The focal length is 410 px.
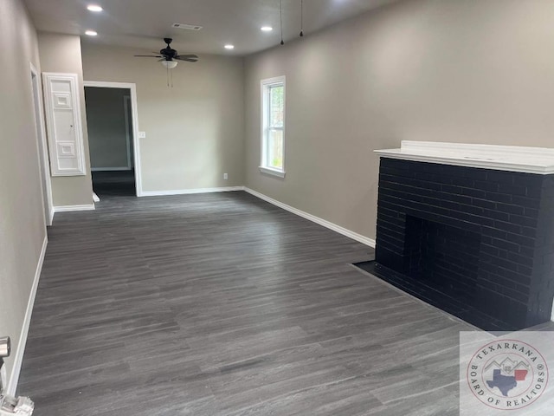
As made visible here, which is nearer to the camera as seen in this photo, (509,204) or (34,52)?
(509,204)

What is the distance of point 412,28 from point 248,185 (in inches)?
193

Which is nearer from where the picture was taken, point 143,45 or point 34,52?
point 34,52

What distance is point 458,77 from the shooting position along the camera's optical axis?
11.7 ft

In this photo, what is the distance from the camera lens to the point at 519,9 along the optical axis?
9.98 ft

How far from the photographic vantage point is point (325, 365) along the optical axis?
2412mm

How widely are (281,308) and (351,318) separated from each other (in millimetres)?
521

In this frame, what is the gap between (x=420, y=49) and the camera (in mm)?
3945

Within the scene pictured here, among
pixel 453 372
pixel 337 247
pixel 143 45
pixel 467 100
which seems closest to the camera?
pixel 453 372

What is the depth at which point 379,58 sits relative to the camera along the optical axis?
4480 millimetres

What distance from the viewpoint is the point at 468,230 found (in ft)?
10.3

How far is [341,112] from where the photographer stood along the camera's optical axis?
204 inches

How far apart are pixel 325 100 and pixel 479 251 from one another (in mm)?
3021

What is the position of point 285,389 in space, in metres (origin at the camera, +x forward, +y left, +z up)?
(2.19, -0.04, -0.96)

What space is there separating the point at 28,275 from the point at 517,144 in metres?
3.81

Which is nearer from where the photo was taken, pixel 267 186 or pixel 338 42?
pixel 338 42

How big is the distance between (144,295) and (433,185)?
8.32 ft

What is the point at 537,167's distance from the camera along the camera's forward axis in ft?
8.57

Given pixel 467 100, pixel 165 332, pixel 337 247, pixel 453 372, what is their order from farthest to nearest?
pixel 337 247, pixel 467 100, pixel 165 332, pixel 453 372

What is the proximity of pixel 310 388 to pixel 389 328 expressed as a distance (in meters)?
0.89

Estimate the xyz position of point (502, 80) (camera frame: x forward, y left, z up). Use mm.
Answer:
(3205, -1748, 990)

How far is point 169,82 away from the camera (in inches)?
297

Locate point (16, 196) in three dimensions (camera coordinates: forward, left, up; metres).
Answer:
(2.83, 1.78, 0.08)
